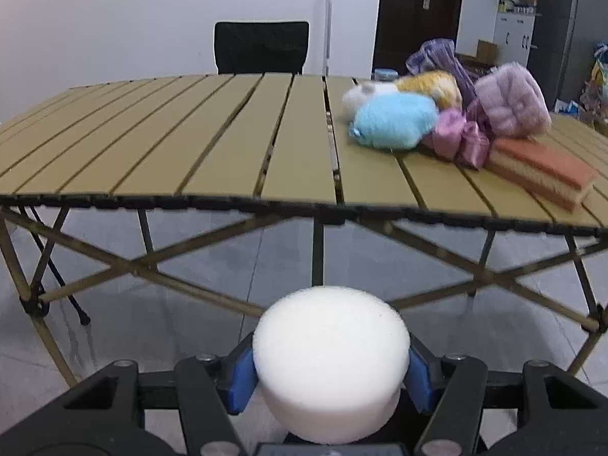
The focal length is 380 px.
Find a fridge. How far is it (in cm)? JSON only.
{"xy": [578, 6], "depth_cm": 183.2}
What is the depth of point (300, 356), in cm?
10.8
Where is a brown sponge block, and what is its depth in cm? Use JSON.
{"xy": [542, 170], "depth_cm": 29.7}
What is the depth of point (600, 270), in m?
1.09
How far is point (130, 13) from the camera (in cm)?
145.7
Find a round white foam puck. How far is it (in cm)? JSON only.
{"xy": [331, 365], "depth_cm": 10.6}
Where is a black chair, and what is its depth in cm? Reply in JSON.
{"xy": [261, 46], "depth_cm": 125.1}
